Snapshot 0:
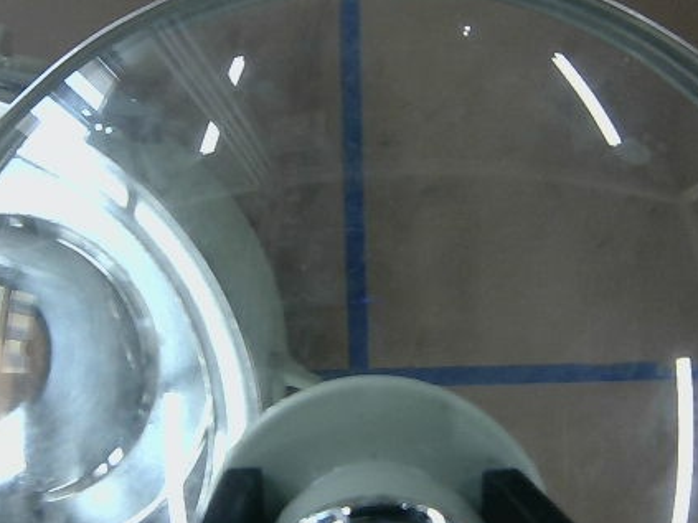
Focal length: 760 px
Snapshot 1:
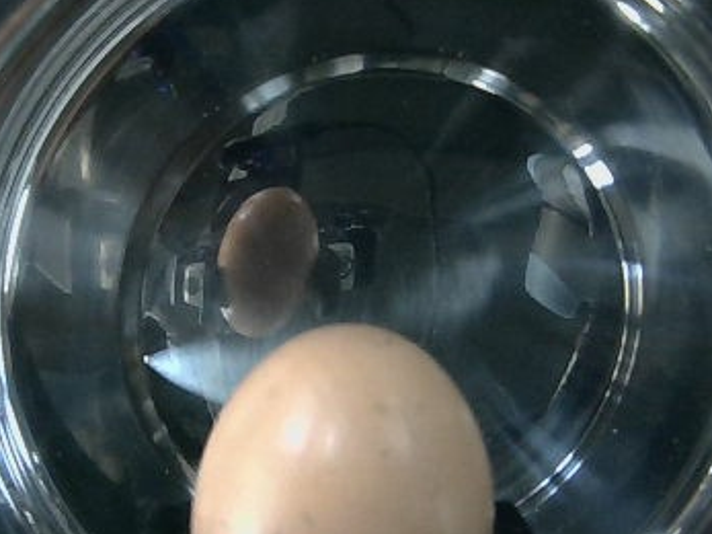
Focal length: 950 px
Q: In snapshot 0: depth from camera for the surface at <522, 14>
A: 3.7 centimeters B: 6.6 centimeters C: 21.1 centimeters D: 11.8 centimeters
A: C
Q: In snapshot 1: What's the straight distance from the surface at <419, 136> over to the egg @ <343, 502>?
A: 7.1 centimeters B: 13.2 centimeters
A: B
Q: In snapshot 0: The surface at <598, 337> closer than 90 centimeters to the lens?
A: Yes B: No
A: A
